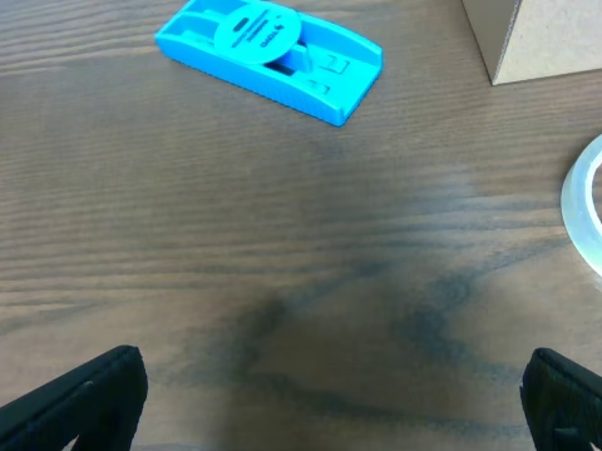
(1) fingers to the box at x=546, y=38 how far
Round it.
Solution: 0.21 meters, roughly.
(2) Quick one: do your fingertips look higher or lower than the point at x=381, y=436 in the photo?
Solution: In the photo, the fingertips appear higher than the point at x=381, y=436.
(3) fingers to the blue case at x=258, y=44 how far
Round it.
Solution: 0.20 meters, roughly.
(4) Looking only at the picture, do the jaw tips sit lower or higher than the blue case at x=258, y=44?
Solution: The jaw tips are lower in the picture.
